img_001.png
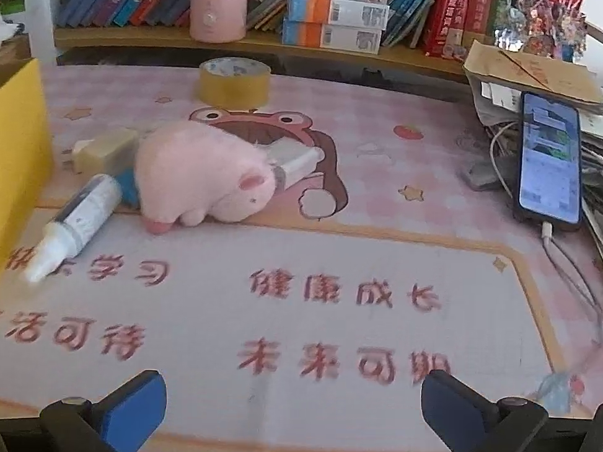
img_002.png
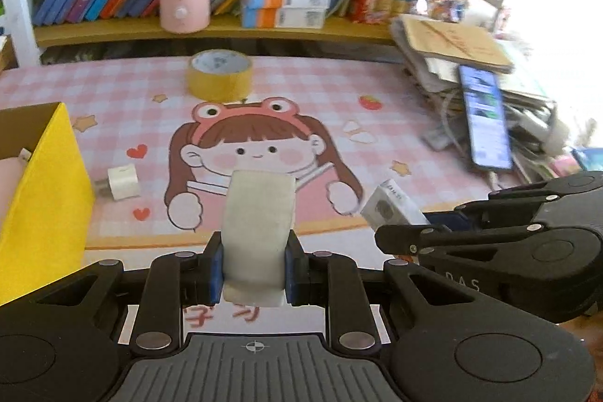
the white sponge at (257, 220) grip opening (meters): 0.025
